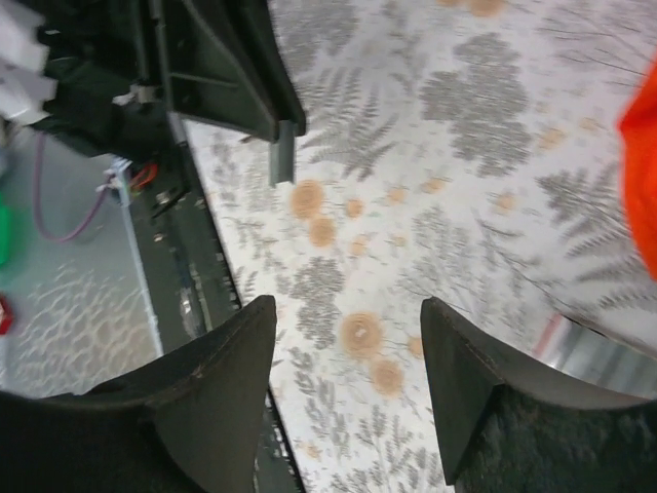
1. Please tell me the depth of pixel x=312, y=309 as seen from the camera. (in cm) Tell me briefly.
In camera coordinates, pixel x=312, y=309 has a depth of 41.6 cm.
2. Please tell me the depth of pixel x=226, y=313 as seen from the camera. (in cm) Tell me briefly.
In camera coordinates, pixel x=226, y=313 has a depth of 47.4 cm.
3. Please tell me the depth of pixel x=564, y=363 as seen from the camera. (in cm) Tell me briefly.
In camera coordinates, pixel x=564, y=363 has a depth of 28.8 cm.
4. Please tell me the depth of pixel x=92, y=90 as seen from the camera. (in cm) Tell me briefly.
In camera coordinates, pixel x=92, y=90 has a depth of 38.1 cm.
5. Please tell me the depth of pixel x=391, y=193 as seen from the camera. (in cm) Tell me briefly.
In camera coordinates, pixel x=391, y=193 has a depth of 39.4 cm.
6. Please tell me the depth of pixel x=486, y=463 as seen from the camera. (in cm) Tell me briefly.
In camera coordinates, pixel x=486, y=463 has a depth of 7.7 cm.
